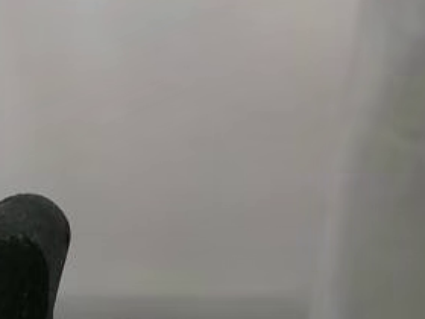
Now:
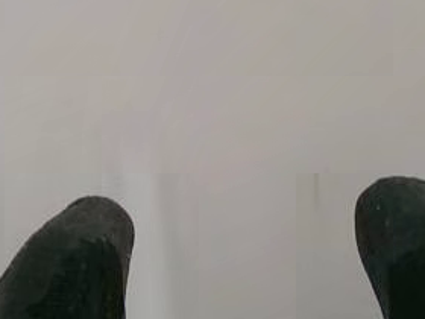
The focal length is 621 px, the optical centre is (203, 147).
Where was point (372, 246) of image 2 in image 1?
on the gripper
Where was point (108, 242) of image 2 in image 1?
on the gripper
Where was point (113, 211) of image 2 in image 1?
on the gripper
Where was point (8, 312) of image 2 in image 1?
on the gripper
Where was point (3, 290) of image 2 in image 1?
on the gripper
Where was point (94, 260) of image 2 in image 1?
on the gripper
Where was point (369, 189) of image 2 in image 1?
on the gripper
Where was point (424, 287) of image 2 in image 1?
on the gripper
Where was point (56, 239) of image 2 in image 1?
on the gripper
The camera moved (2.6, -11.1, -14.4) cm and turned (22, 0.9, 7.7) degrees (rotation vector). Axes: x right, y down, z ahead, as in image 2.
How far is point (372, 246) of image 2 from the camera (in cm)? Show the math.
Match in image 1: it moves with the camera, so can't triangulate
Depth ≈ 9.2 cm
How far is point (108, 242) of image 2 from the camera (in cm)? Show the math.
Match in image 1: it moves with the camera, so can't triangulate
Depth ≈ 8.5 cm
